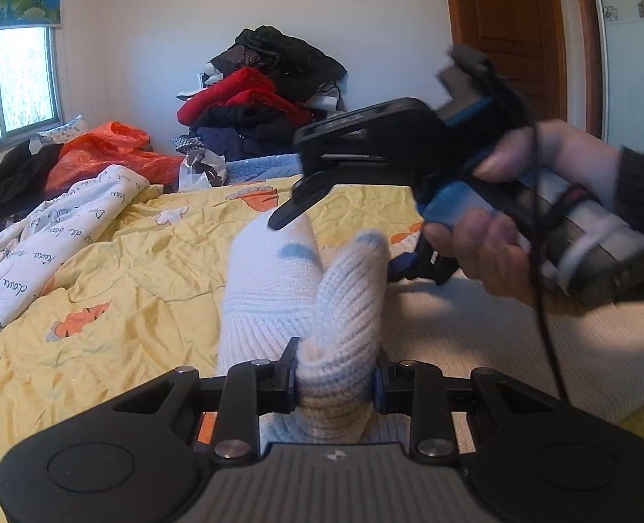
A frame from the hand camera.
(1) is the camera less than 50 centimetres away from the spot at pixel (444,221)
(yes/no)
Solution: Yes
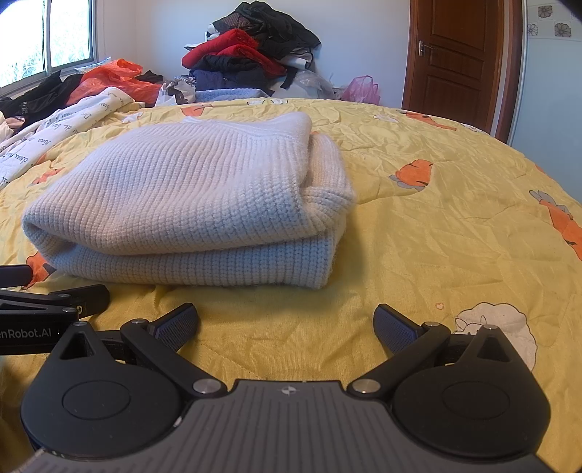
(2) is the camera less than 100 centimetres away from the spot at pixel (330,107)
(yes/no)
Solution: Yes
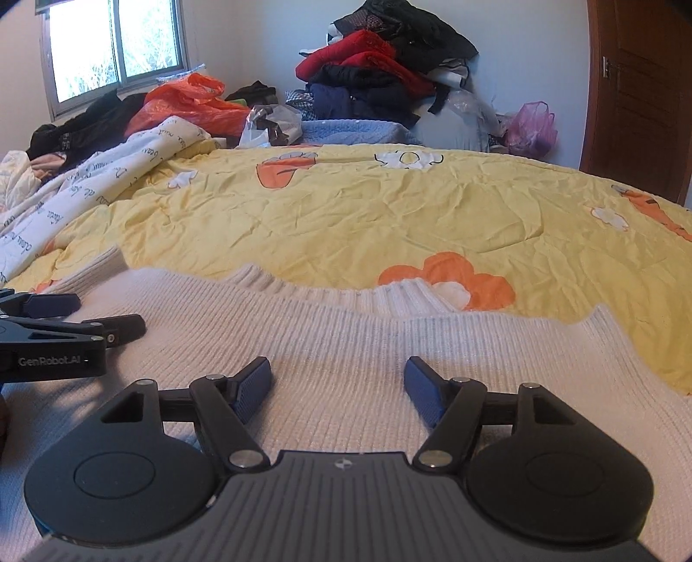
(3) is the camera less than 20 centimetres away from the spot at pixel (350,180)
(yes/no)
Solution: No
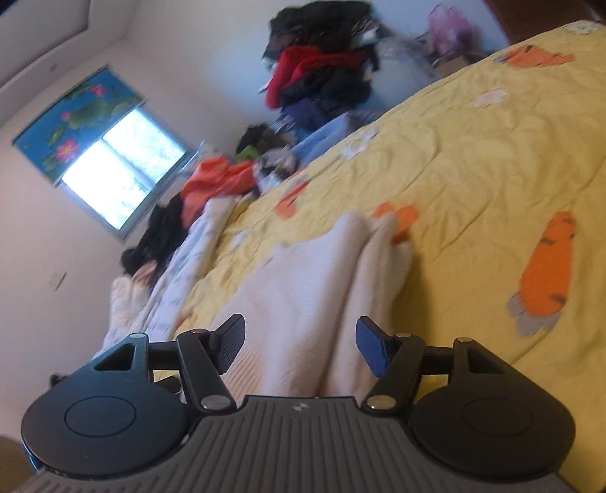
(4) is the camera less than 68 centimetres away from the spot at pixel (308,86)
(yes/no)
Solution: No
